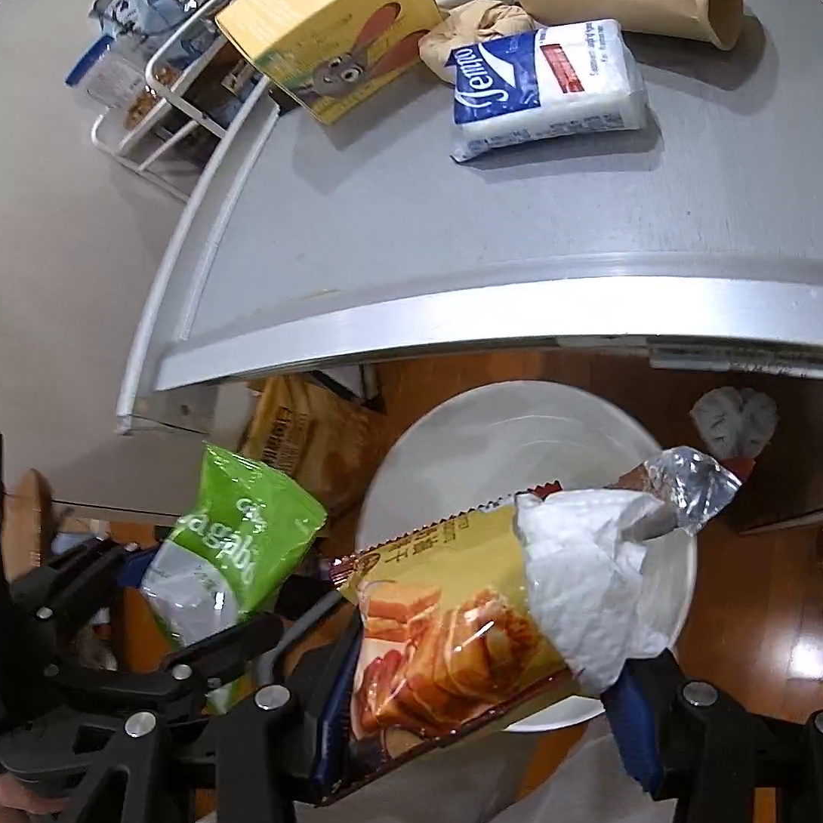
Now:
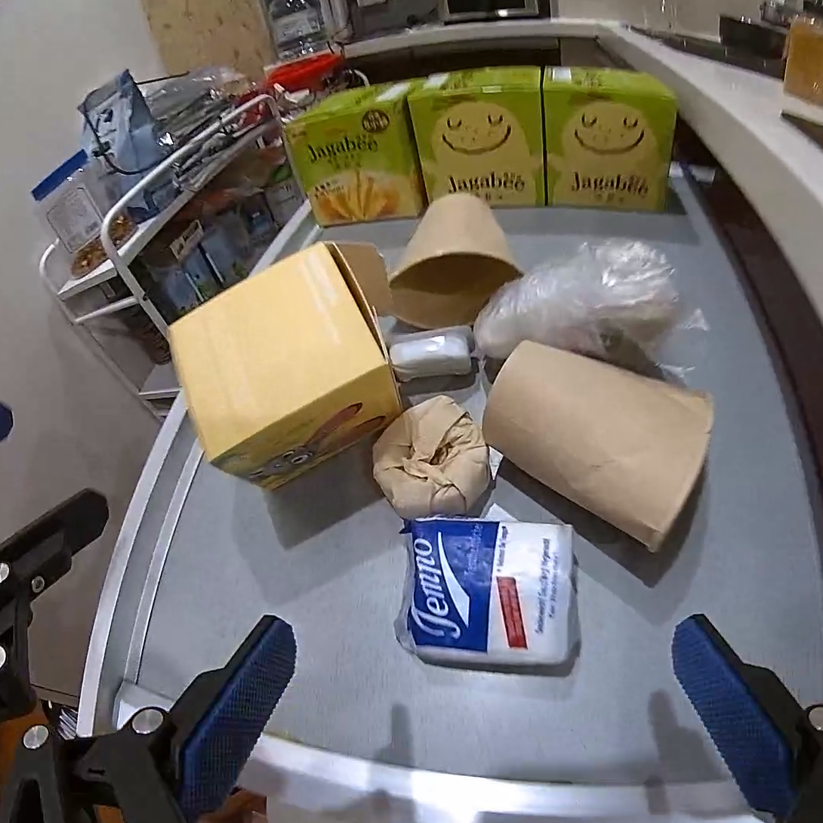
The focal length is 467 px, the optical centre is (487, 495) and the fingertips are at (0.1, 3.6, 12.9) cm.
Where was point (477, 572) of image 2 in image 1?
[519, 49]
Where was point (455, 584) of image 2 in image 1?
[497, 61]
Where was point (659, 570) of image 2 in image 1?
[737, 79]
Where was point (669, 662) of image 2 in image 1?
[773, 142]
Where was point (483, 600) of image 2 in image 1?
[528, 63]
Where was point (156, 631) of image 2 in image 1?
[211, 283]
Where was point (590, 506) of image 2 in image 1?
[635, 24]
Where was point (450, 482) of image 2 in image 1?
[492, 32]
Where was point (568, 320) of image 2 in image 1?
out of view
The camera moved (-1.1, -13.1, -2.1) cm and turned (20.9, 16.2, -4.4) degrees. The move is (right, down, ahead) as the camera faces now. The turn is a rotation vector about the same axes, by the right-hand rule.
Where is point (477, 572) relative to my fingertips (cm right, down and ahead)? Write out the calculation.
In image 1: (519, 49)
Lens distortion: too large to triangulate
Depth by eye ≈ 16.9 cm
Right of the camera = (x - centre x) * depth / focal length = (477 - 487) * 16.9 / 467 = -0.4 cm
Down from the camera = (y - centre y) * depth / focal length = (572 - 495) * 16.9 / 467 = 2.8 cm
Offset = (right, down, depth) - fingertips = (-0.4, 2.8, 16.9) - (0.1, 3.6, 12.9) = (-0.5, -0.8, 4.0) cm
Between the fingers? no
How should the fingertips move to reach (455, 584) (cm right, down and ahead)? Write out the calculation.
In image 1: (497, 61)
Lens distortion: too large to triangulate
Depth by eye ≈ 16.9 cm
Right of the camera = (x - centre x) * depth / focal length = (455 - 487) * 16.9 / 467 = -1.2 cm
Down from the camera = (y - centre y) * depth / focal length = (584 - 495) * 16.9 / 467 = 3.2 cm
Offset = (right, down, depth) - fingertips = (-1.2, 3.2, 16.9) - (0.1, 3.6, 12.9) = (-1.3, -0.4, 4.0) cm
Between the fingers? no
